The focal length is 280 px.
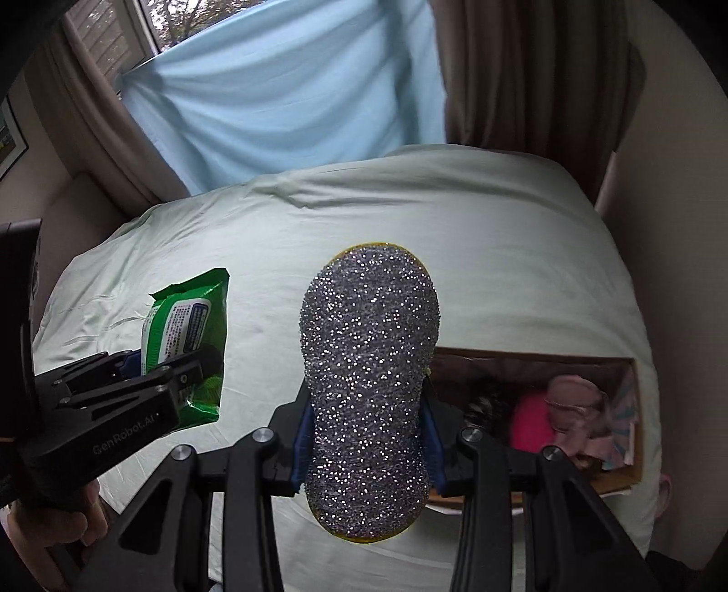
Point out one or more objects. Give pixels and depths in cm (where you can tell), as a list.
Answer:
- pale green bed (455, 218): 51.7 cm
- light blue cloth (282, 91): 69.3 cm
- open cardboard box (635, 473)

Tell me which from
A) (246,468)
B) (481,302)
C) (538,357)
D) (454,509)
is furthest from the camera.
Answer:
(481,302)

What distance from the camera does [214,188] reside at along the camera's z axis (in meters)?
1.047

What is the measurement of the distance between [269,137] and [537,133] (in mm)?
897

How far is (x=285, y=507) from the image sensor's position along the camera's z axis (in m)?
0.314

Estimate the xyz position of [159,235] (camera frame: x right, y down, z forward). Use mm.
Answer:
(-725, -262, 772)

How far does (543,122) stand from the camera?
523 mm

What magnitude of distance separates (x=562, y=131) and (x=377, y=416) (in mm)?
901

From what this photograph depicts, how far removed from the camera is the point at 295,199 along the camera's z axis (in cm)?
64.3

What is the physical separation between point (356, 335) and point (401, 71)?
36.08 inches

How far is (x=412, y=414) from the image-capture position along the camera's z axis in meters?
0.094

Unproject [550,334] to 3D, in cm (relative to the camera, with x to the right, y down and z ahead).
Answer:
(28.6, 3.9, 36.0)

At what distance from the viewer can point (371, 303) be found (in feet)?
0.328

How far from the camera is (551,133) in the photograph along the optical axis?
552 millimetres

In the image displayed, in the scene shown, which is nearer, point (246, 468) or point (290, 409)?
point (246, 468)

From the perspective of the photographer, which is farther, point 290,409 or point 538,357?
point 538,357

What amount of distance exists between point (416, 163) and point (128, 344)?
2.827ft

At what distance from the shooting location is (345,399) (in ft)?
0.306
